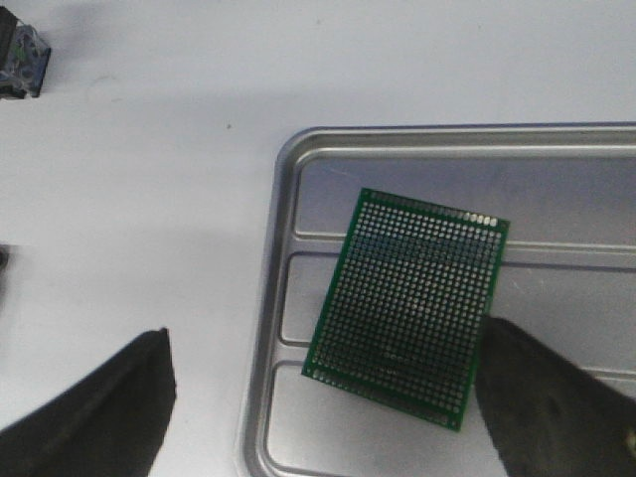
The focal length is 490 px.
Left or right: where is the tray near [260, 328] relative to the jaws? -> left
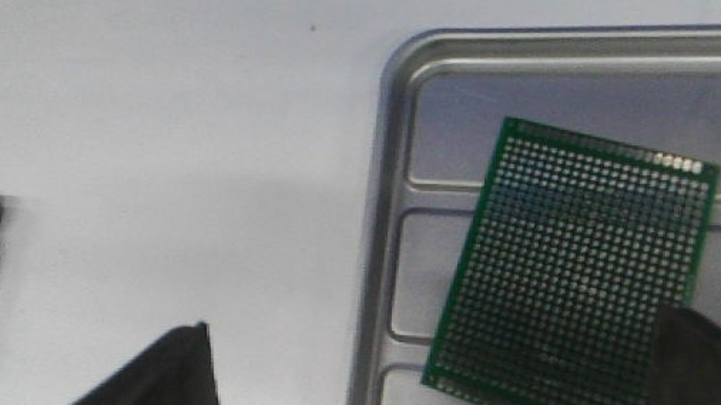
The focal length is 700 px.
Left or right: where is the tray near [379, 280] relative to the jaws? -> left
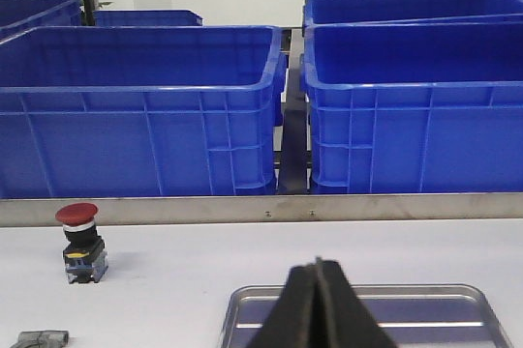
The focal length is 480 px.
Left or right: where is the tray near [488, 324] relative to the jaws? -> right
